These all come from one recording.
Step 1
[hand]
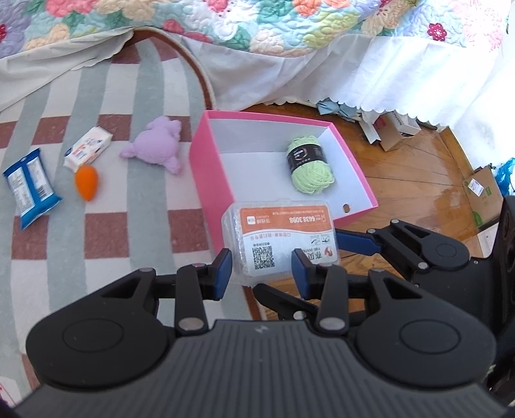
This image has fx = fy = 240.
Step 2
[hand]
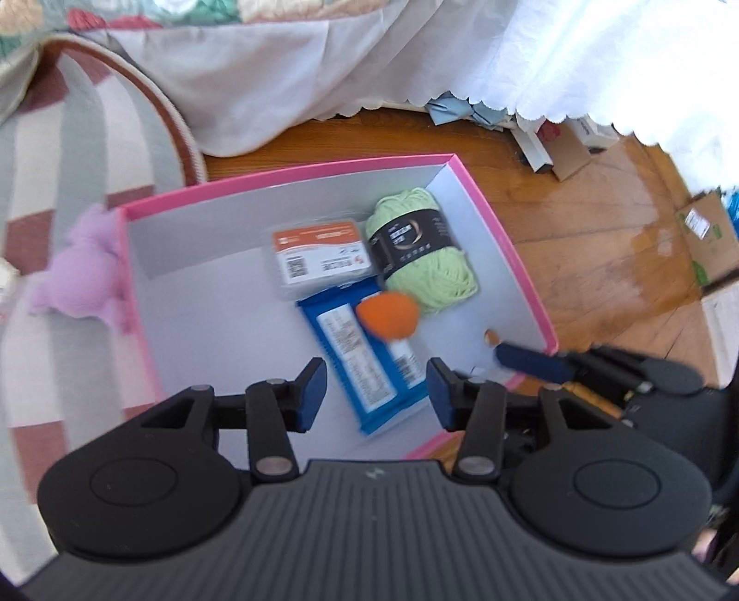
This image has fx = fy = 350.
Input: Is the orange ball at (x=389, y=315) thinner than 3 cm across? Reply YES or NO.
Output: NO
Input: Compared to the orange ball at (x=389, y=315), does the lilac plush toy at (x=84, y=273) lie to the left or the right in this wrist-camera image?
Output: left
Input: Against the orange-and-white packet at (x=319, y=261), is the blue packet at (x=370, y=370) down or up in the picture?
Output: down
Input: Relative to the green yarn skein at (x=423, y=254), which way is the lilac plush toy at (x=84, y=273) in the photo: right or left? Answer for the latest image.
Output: left
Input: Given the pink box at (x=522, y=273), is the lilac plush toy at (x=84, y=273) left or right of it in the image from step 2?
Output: left
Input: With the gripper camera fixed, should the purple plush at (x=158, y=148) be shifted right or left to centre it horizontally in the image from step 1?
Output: right
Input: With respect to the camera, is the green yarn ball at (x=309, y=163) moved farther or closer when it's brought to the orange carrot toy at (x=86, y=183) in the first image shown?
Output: closer
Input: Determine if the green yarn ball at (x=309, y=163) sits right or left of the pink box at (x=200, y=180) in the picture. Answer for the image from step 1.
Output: right
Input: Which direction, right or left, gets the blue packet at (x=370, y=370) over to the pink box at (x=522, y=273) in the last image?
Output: right
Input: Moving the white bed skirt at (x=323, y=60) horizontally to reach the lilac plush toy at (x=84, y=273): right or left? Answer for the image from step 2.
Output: left
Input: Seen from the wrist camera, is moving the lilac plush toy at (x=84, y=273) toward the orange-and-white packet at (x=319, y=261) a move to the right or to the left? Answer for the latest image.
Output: right
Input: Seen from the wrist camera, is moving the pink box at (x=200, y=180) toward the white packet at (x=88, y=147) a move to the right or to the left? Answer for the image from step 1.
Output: left
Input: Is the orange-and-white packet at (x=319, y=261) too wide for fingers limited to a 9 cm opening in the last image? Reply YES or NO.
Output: NO
